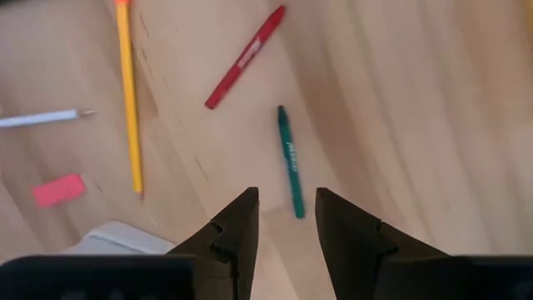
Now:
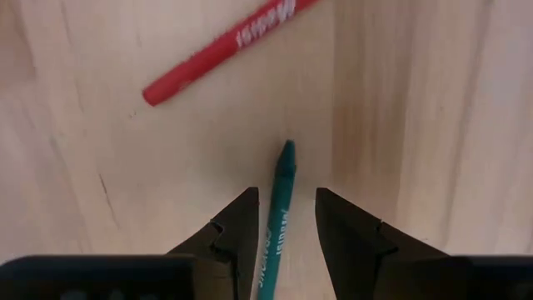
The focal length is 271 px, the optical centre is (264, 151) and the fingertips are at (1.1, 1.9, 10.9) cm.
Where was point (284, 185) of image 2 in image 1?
[285, 130]
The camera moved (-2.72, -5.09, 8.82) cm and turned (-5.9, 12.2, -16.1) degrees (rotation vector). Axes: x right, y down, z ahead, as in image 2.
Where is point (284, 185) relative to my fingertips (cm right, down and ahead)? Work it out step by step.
Match in image 1: (285, 130)
Lens distortion: small
With the camera's turn undone = (285, 130) rotated by (5.9, -12.2, 16.1) degrees = (237, 100)
Shift in y = 100 - 185 = -85 px
Pixels from centre = 100 - 151 = -51 px
Depth = (focal length · move down - pixels from centre · move ahead) / shift = (271 · (-5.09) - (-51) · 8.82) / (-85) = (-1379.39 - (-449.82)) / (-85) = -929.57 / (-85) = 10.9 cm
Right of the camera = (x - centre x) · depth / focal length = (284 - 264) · 10.9 / 271 = 0.8 cm
Down from the camera = (y - centre y) · depth / focal length = (185 - 151) · 10.9 / 271 = 1.4 cm
From the fingertips = (right, down, depth) - fingertips = (0.8, 1.4, 10.9) - (1.1, 1.9, 10.9) = (-0.3, -0.5, 0.0) cm
Between the fingers? yes
